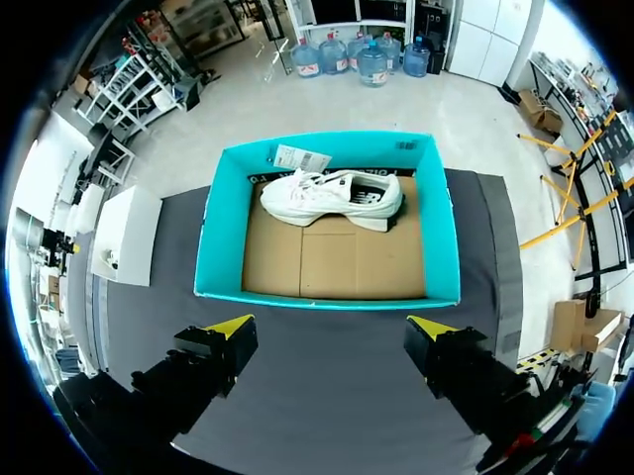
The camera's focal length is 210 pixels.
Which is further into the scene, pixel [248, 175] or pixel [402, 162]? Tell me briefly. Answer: It's pixel [248, 175].
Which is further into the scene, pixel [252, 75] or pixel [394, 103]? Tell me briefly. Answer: Pixel [252, 75] is the more distant one.
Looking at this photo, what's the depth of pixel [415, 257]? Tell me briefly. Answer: About 39.8 centimeters from the camera.
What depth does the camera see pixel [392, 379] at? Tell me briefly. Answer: Close to 35.0 centimeters.
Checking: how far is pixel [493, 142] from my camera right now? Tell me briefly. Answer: Roughly 126.4 centimeters from the viewpoint.
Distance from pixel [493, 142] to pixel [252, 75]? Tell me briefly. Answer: Around 287.7 centimeters.
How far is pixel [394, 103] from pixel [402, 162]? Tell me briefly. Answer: I get 155.9 centimeters.
